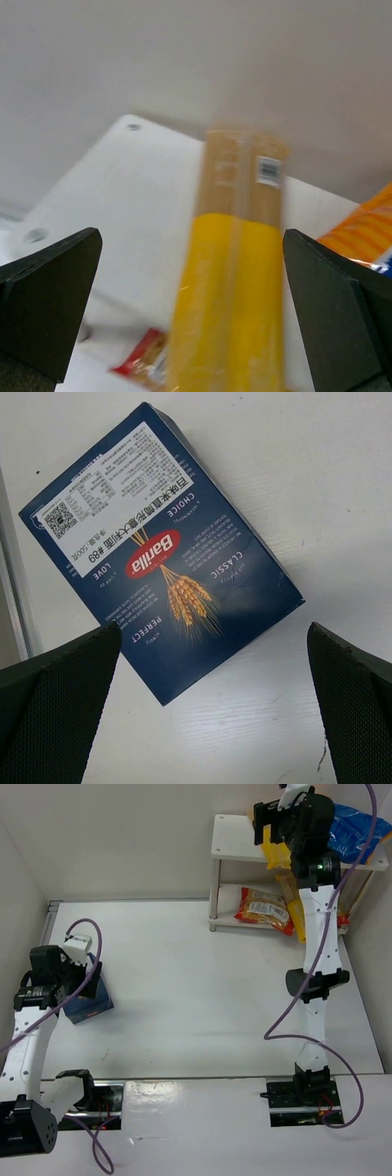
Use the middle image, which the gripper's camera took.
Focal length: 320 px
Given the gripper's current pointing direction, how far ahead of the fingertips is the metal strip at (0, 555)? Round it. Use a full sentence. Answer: The fingertips would draw even with the metal strip at (0, 555) after a forward move of 18 centimeters.
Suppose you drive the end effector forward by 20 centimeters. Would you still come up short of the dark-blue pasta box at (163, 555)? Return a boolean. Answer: False
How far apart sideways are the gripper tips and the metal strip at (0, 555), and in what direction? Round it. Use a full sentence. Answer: The off-center distance of the metal strip at (0, 555) from the gripper centerline is 25 centimeters to the left.
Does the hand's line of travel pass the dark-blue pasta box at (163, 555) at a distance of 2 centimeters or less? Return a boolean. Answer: False
